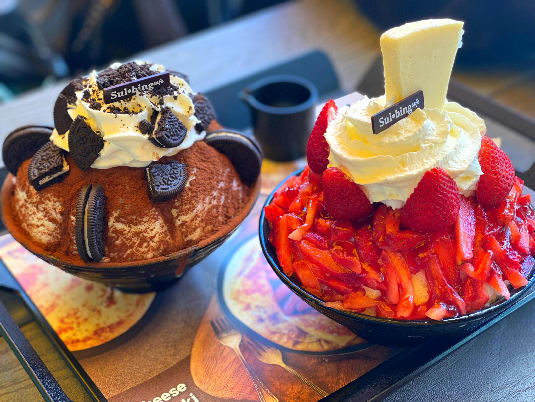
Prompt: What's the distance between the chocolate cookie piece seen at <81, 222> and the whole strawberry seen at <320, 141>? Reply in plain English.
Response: I'd say 14.2 centimetres.

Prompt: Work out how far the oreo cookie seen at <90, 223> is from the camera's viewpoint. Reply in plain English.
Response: It's 40.7 centimetres away.

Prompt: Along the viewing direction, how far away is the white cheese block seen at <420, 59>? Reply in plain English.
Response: Around 38.3 centimetres.

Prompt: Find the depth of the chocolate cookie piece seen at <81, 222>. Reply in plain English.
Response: It's roughly 40.8 centimetres from the lens.

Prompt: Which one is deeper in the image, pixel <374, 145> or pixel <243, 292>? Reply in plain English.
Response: Looks like pixel <243, 292>.

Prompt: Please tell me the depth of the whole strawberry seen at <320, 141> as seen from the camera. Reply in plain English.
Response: Roughly 41.5 centimetres from the viewpoint.

